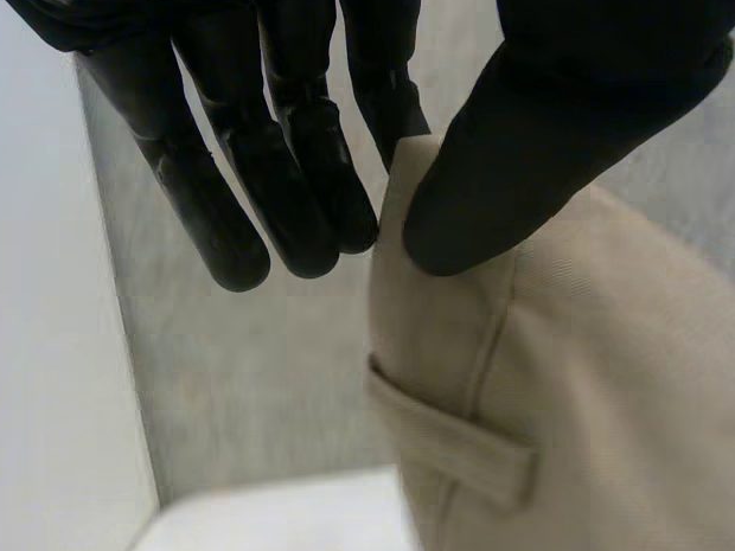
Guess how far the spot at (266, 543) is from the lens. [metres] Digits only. 0.485
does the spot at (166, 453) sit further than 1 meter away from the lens No
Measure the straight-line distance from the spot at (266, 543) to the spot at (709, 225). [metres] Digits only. 0.651
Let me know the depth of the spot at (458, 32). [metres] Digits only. 0.568
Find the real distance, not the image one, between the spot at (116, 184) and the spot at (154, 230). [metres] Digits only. 0.074
